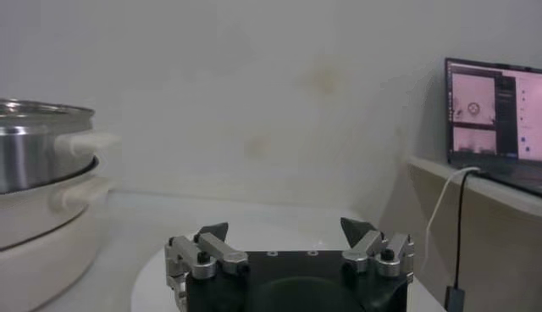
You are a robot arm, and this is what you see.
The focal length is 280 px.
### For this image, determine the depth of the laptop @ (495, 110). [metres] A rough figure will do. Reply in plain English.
Judging by eye, the laptop @ (495, 110) is 0.65 m from the camera.

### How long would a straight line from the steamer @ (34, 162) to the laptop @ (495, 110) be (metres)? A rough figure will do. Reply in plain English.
The distance of the steamer @ (34, 162) from the laptop @ (495, 110) is about 0.86 m.

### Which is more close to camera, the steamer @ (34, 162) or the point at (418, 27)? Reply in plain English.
In the comparison between the steamer @ (34, 162) and the point at (418, 27), the closer to the camera is the steamer @ (34, 162).

